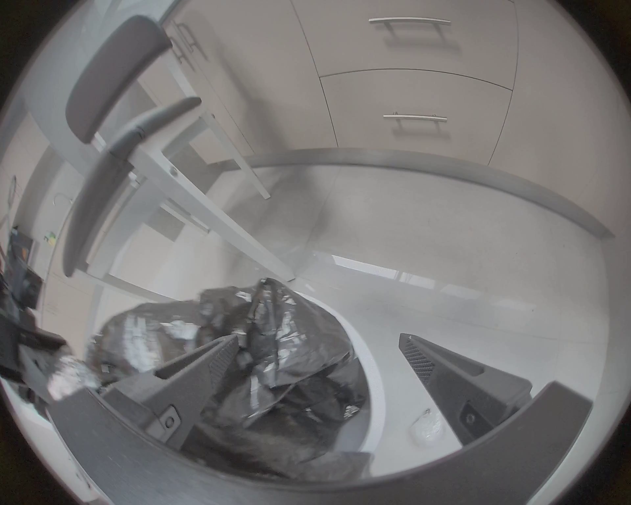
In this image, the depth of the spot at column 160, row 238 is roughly 71.9 cm.
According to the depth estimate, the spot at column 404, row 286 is 36.5 cm from the camera.
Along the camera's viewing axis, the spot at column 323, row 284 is 43.0 cm out.
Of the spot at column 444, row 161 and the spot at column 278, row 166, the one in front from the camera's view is the spot at column 444, row 161.
